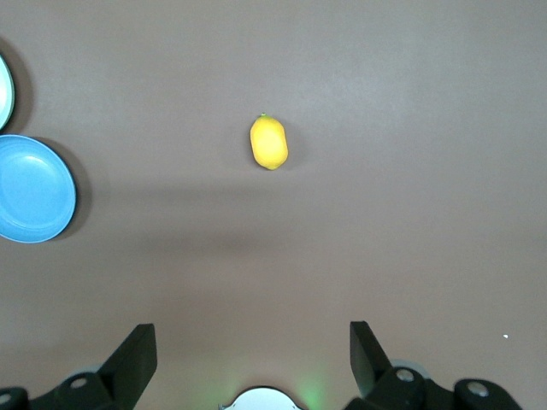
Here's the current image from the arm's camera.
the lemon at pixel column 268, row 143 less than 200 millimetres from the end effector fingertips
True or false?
False
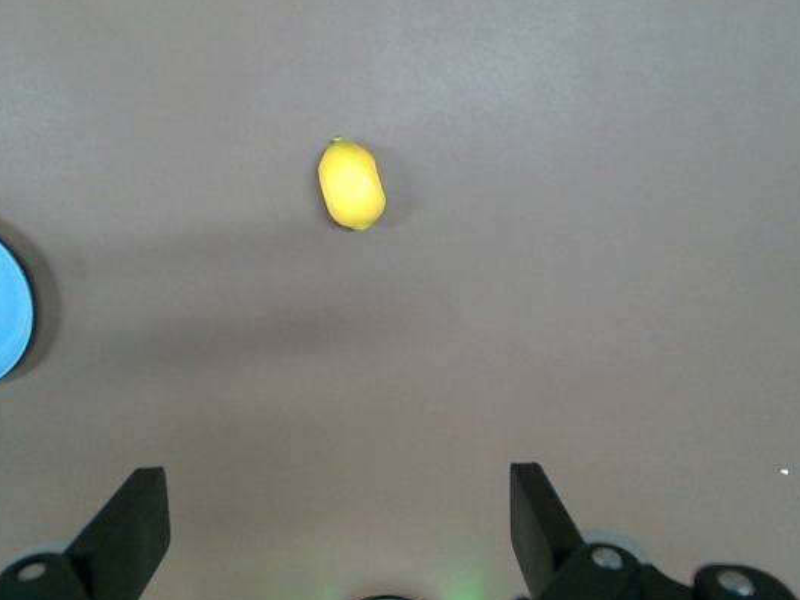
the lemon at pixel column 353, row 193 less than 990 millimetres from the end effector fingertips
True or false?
True
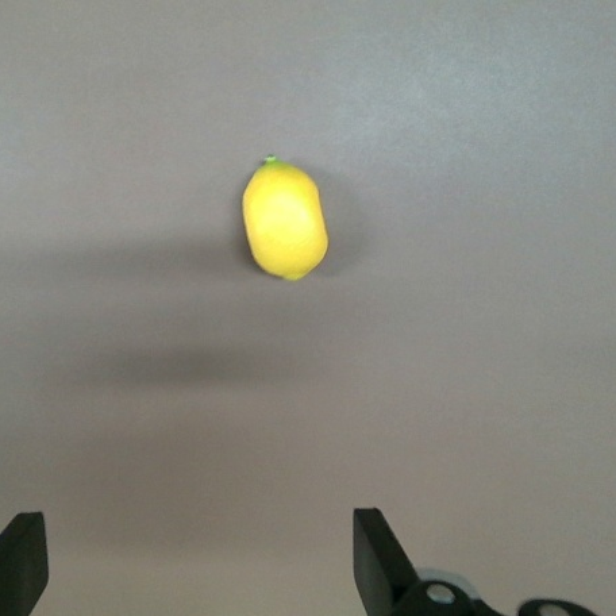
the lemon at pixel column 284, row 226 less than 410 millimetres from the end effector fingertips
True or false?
True
